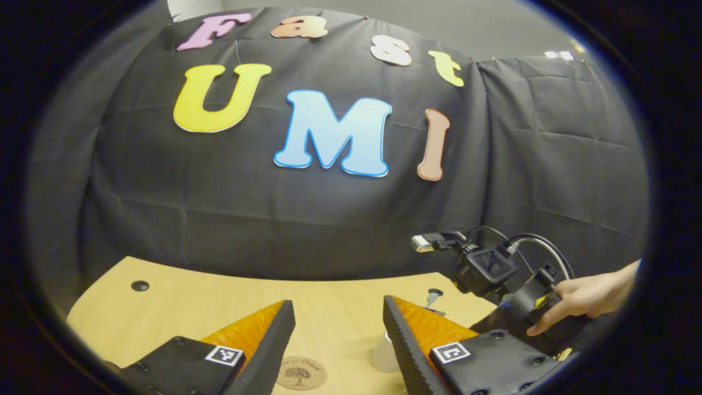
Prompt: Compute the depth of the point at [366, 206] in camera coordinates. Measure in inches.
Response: 30.1 in

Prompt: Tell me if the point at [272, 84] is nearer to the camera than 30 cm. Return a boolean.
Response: false

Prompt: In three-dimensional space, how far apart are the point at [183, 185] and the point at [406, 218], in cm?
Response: 85.3 cm

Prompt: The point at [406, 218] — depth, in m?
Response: 0.830 m

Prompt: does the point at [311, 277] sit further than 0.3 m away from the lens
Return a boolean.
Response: true

